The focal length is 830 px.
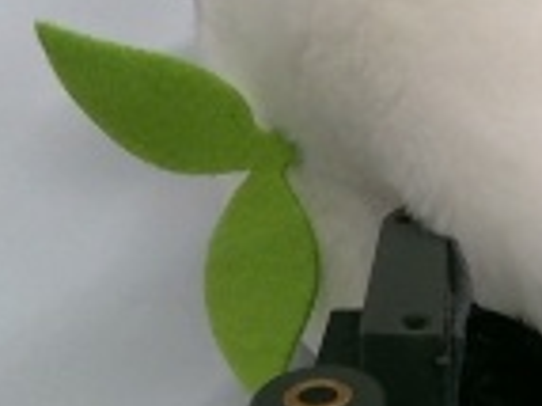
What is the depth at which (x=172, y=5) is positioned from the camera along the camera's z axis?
203 millimetres

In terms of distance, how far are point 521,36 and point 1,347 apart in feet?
0.339

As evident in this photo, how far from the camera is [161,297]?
164 millimetres

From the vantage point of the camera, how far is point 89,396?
15.2cm

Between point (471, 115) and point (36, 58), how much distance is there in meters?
0.110

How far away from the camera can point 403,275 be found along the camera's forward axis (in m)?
0.085

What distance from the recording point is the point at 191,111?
127 mm

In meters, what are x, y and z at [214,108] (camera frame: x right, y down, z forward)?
(-0.008, -0.014, 0.128)

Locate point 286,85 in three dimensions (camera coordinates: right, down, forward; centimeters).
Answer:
(0.3, -1.8, 12.8)

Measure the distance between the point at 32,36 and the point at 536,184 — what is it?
0.128 metres

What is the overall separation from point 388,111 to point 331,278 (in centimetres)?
2.7

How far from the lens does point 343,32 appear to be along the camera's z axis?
0.117 meters

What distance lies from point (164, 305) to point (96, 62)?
0.054 meters

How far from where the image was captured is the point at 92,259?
0.166 metres

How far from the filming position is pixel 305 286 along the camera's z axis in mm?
127

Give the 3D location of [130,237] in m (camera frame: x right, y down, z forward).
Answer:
(-0.026, 0.007, 0.169)

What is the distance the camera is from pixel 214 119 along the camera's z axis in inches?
5.07

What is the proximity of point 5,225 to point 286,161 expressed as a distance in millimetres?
67
